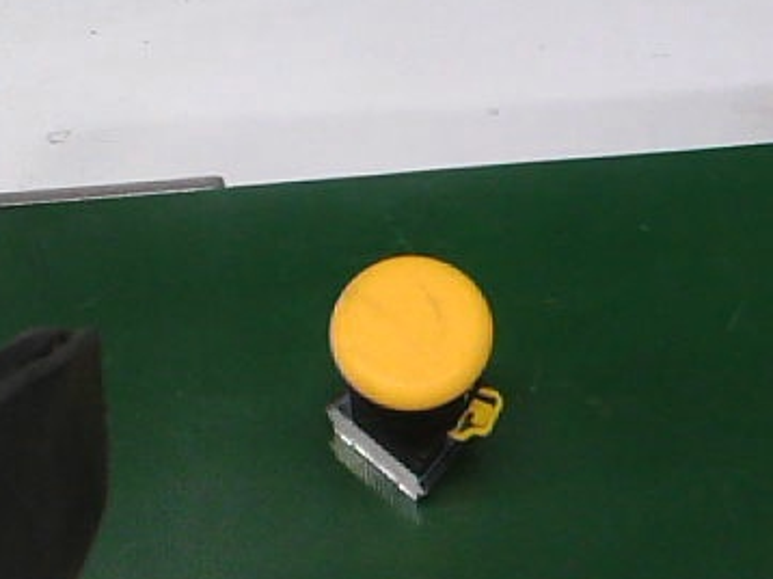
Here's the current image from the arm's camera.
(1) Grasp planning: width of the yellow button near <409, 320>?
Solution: 1.6 inches
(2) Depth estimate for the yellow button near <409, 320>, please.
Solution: 10.3 inches
